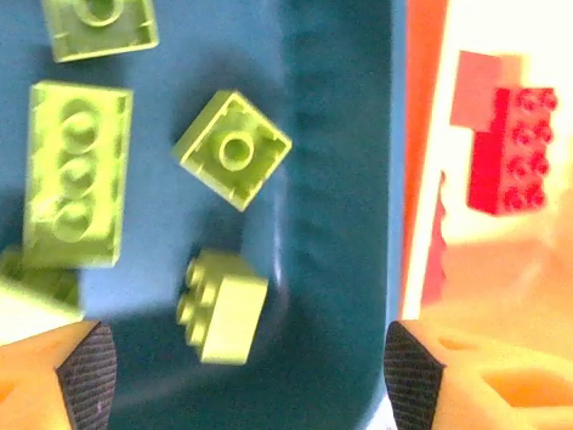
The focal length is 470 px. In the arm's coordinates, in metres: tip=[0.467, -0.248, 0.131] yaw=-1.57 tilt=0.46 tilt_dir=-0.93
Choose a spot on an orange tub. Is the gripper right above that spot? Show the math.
Orange tub: pixel (432, 23)
Going straight down, the gripper lands at: (151, 213)
Offset right in the image ≈ 0.085 m
Offset up in the image ≈ 0.069 m
Image right, in the arm's axes = (cos(yaw), sin(yaw)) = (cos(-1.57), sin(-1.57)) = (0.001, -1.000)
Image up, in the arm's axes = (-sin(yaw), cos(yaw)) = (1.000, 0.001)
Move = offset right × image right + offset up × image up = 0.085 × (0.001, -1.000) + 0.069 × (1.000, 0.001) = (0.069, -0.085) m
New position = tip + move = (0.467, -0.248) + (0.069, -0.085) = (0.536, -0.333) m
Length of the move = √(0.069² + (-0.085)²) = 0.109 m
Lined up (within 0.02 m)? 0.109 ≥ 0.02, so no
